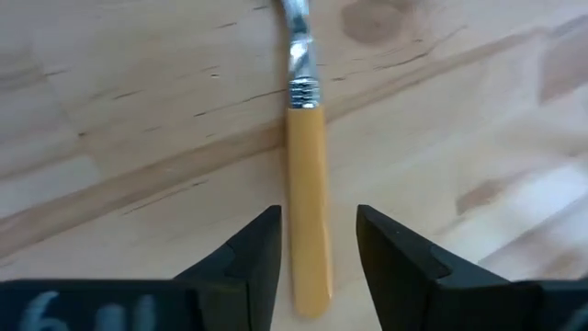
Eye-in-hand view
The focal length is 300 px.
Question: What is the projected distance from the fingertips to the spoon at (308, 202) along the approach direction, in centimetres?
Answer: About 1 centimetre along the axis.

